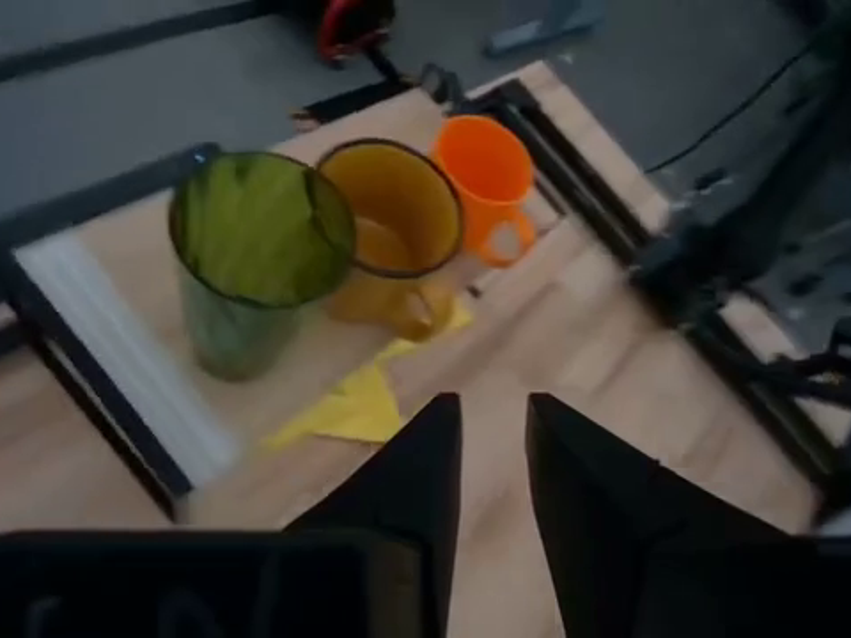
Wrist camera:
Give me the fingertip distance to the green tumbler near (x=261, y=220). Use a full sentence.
Distance from the claw tips to the green tumbler near (x=261, y=220) is estimated at 28.3 cm.
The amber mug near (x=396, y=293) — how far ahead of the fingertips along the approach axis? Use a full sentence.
The approach depth from the fingertips to the amber mug near (x=396, y=293) is about 28.0 cm.
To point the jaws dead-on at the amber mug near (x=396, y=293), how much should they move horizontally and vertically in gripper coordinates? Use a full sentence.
In gripper coordinates, pointing the fingers straight at the amber mug near (x=396, y=293) calls for a shift of 4.5 cm to the left and 5.8 cm down.
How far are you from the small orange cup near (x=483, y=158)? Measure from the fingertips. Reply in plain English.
Distance from the fingertips to the small orange cup near (x=483, y=158): 41.1 cm.
